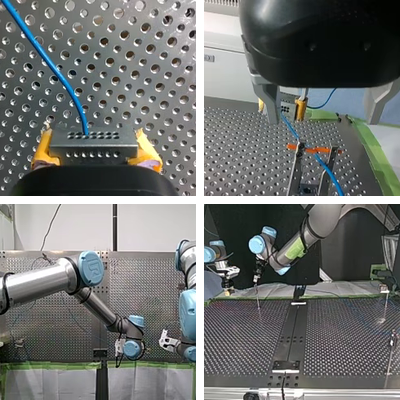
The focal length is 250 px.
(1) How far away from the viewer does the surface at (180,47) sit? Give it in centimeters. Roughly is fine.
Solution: 24 centimeters
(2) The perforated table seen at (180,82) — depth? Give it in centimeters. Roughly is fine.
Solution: 25 centimeters
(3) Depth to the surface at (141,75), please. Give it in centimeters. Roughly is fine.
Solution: 25 centimeters
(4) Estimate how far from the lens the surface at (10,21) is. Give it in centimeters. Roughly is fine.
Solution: 23 centimeters
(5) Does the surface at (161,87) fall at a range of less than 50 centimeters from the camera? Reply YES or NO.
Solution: YES
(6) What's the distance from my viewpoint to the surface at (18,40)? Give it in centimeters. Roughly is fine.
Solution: 24 centimeters
